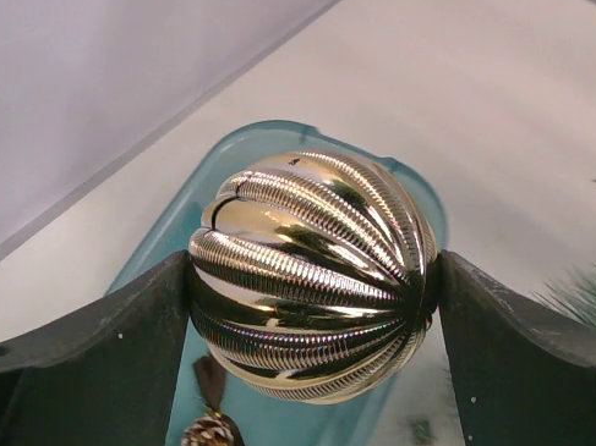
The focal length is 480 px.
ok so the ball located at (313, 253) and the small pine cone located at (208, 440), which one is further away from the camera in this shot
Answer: Measured from the camera, the farther of the ball located at (313, 253) and the small pine cone located at (208, 440) is the small pine cone.
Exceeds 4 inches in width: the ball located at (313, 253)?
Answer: Nope
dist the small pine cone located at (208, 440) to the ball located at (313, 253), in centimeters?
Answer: Straight-line distance, the small pine cone located at (208, 440) to the ball located at (313, 253): 35.0 centimeters.
